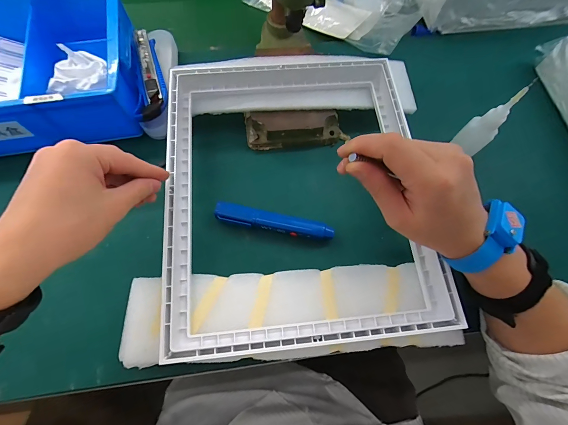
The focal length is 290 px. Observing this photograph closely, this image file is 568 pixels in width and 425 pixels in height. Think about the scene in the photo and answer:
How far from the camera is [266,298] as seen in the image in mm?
293

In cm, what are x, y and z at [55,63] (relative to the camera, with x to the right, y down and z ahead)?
(-30.0, -19.6, 38.2)

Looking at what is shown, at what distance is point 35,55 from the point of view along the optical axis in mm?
368

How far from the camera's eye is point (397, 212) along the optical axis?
23.2 centimetres

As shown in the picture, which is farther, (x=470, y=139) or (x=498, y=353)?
(x=470, y=139)

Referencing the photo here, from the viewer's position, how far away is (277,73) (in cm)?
36.4

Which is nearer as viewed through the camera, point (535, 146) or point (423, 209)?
point (423, 209)

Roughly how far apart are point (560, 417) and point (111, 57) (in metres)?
0.570

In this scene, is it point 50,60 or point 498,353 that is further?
point 50,60

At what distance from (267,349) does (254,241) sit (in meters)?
0.132

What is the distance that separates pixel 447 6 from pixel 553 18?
0.174 metres

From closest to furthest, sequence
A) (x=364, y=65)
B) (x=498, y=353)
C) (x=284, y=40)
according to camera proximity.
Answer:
1. (x=498, y=353)
2. (x=364, y=65)
3. (x=284, y=40)

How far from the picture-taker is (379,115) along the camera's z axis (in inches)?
14.41

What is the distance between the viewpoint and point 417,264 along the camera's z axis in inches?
12.08

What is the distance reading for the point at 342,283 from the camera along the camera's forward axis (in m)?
0.302

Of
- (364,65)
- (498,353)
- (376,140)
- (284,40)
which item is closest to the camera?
(376,140)

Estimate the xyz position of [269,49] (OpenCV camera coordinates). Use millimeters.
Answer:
(-21, -234, 418)

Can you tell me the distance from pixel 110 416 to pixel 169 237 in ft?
2.356

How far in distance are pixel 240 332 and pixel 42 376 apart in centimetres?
21.5

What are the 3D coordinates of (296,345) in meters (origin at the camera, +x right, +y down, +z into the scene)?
(0.011, 0.118, 0.258)

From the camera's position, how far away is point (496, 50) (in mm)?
478

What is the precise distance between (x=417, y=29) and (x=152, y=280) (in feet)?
1.716

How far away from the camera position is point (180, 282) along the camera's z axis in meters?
0.291
